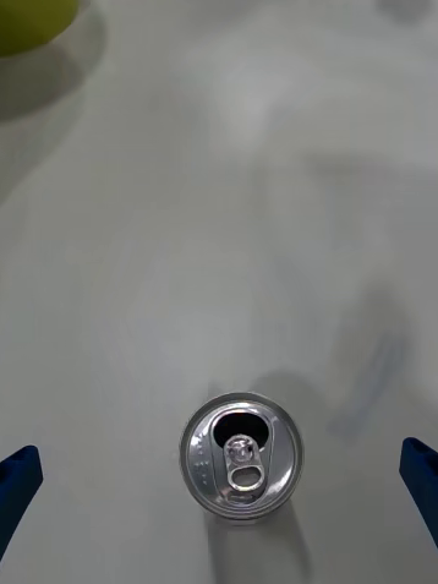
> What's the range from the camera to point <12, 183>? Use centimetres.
41.6 centimetres.
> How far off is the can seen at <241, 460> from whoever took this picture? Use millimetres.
196 millimetres.
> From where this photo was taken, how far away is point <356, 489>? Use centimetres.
28.1 centimetres.
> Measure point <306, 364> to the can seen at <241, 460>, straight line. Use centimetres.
13.7 centimetres.
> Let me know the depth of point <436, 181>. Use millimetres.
395 millimetres.
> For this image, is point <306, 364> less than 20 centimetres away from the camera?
Nope.
